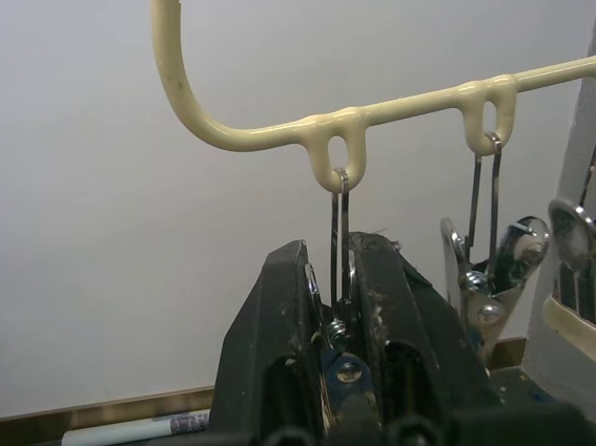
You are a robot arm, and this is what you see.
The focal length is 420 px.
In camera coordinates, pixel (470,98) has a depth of 12 centimeters.
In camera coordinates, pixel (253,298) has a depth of 8 centimeters.
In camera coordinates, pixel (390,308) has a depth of 7 centimeters.
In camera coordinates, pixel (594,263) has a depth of 18 centimeters.
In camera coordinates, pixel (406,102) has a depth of 12 centimeters.
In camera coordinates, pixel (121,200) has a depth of 72 centimeters.
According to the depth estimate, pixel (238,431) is 6 centimeters from the camera.
